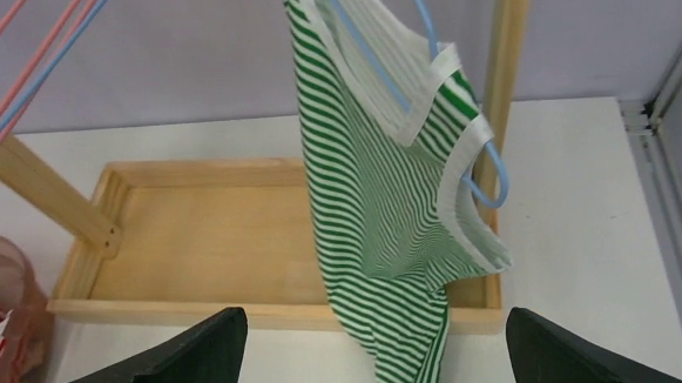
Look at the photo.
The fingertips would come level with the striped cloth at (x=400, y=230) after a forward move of 7.8 in.
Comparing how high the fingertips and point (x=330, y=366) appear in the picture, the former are higher.
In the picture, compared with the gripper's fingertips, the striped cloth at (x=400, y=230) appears higher.
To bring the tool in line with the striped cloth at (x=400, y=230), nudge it right.
